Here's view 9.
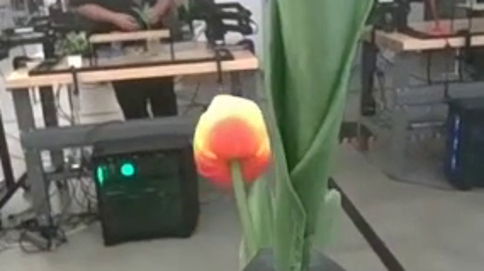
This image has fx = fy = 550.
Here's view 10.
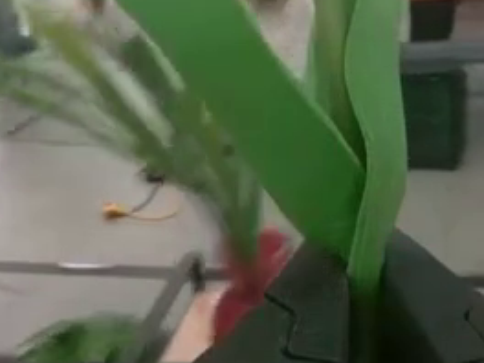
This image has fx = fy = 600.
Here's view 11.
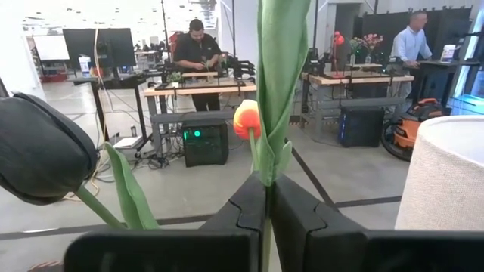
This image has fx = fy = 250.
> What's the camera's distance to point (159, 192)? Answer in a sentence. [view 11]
The depth is 232 centimeters.
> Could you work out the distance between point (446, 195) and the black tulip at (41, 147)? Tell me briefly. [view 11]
~22 centimeters
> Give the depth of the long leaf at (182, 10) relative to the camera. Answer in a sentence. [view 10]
The long leaf at (182, 10) sits about 9 centimeters away.
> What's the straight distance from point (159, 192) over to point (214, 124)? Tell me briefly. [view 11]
Around 90 centimeters, point to point.
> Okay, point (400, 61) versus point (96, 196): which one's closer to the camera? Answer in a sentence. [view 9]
I'd say point (96, 196).
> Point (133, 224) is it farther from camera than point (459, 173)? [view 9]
Nope.
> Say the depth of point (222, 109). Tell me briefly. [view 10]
About 9 centimeters.
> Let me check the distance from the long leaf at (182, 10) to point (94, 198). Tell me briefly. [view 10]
About 293 centimeters.
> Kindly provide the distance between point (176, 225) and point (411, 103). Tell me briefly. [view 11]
Just about 336 centimeters.
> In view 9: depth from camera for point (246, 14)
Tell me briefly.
About 327 centimeters.
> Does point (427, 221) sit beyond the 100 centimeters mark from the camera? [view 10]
Yep.
